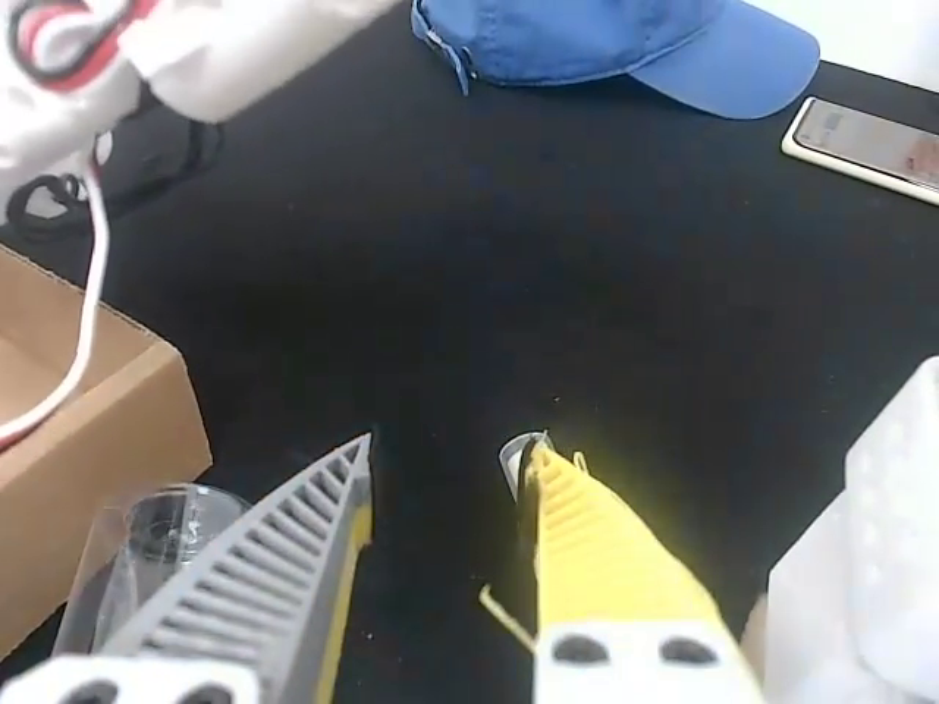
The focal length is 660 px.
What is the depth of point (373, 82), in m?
0.454
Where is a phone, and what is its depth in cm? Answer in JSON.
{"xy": [875, 150], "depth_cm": 40.5}
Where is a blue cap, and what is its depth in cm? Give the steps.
Location: (722, 57)
Opposite edges: (446, 59), (817, 59)
Size in the image = 817 − 446 = 371 px
Real size ≈ 26.1 cm
Depth = focal length × real size / size in the image = 660 × 26.1 / 371 = 46.4 cm
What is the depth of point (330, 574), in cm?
9.6
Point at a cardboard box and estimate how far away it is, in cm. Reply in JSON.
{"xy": [128, 436], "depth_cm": 18.6}
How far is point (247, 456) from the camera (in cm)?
23.0
